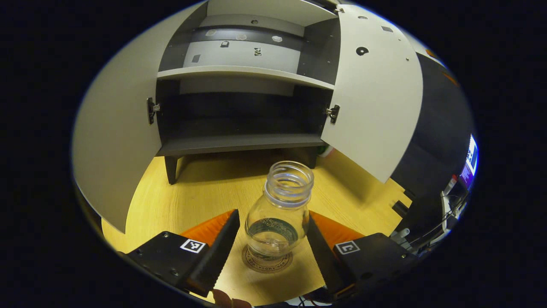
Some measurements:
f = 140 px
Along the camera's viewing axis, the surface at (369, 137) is 9.5 in out.
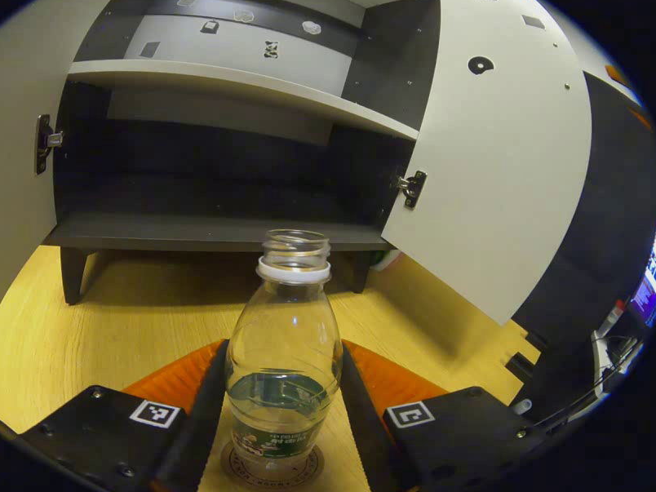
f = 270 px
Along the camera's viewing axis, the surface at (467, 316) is 19.1 in out.
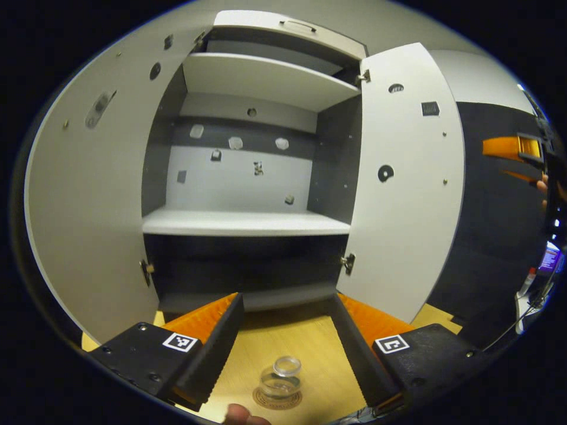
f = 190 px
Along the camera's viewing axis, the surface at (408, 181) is 10.9 in out.
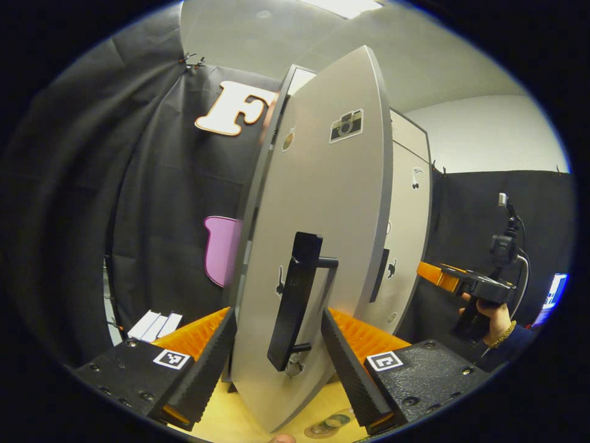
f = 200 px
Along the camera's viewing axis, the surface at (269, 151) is 13.4 in out.
